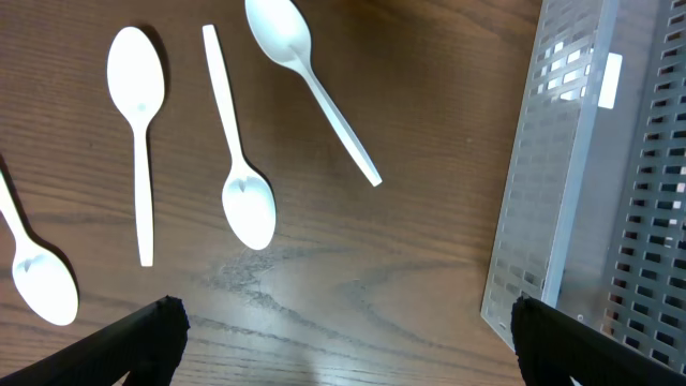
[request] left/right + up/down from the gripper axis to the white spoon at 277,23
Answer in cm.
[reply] left by 5.0 cm; up by 7.3 cm
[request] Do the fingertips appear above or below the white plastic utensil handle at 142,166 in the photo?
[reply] below
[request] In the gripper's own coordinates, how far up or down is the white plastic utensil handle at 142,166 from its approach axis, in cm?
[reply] down by 2.1 cm
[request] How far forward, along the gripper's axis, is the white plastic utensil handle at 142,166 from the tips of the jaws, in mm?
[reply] 164 mm
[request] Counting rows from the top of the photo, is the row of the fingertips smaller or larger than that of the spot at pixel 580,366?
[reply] smaller
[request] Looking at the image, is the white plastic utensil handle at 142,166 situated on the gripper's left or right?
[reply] left
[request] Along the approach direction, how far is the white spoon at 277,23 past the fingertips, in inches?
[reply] 8.3 in
